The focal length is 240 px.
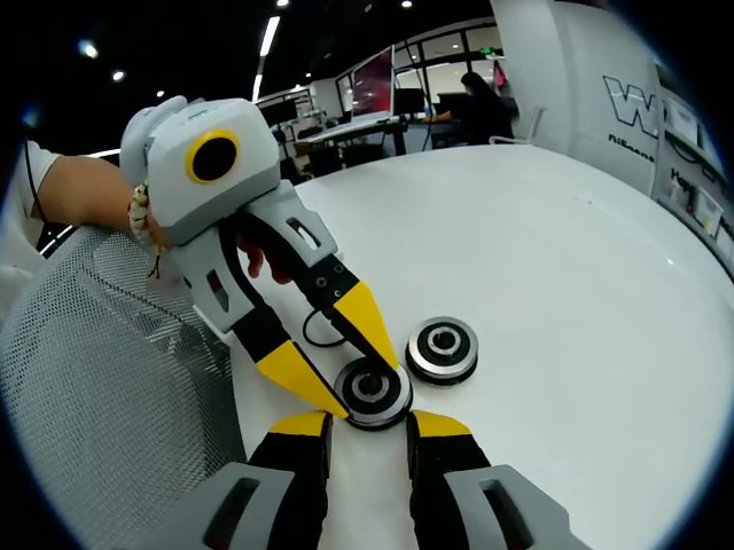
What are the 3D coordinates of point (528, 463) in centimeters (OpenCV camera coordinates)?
(8.4, 9.0, 8.4)

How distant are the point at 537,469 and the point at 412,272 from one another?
7.14 inches

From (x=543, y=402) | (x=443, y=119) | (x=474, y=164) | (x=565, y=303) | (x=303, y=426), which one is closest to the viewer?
(x=303, y=426)

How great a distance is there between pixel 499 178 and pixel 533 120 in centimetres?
183.8

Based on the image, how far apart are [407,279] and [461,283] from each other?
1.82 inches

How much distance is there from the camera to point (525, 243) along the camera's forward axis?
0.22m

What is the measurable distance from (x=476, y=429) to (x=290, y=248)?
0.14 meters

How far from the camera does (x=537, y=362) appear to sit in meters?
0.13

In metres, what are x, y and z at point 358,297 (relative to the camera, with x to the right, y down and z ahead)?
(-0.006, 0.002, 0.121)

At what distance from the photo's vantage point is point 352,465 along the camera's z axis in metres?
0.10

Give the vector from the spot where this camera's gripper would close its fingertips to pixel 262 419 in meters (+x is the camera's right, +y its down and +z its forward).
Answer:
(-0.073, 0.020, 0.004)

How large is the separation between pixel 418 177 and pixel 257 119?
0.40 metres

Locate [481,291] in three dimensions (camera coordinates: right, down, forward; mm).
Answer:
(90, -1, 181)

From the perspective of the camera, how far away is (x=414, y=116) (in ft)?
6.97

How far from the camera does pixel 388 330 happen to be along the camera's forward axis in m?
0.17

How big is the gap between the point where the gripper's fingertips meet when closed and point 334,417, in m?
0.03

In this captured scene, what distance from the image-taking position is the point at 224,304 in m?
0.11

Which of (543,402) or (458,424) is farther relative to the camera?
(543,402)

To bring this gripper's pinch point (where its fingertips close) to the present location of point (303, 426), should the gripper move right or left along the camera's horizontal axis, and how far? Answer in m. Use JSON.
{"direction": "left", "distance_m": 0.030}

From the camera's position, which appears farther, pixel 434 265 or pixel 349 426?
pixel 434 265

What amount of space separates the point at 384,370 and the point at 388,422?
2.8cm

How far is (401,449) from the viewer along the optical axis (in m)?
0.11

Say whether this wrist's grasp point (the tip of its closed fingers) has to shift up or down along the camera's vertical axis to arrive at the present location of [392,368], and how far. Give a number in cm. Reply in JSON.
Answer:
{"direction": "up", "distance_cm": 2.4}

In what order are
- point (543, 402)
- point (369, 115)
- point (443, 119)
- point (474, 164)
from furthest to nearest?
point (443, 119) → point (369, 115) → point (474, 164) → point (543, 402)

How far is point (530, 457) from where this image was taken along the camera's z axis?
3.37 inches

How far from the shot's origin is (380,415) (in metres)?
0.11

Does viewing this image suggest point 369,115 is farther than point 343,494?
Yes
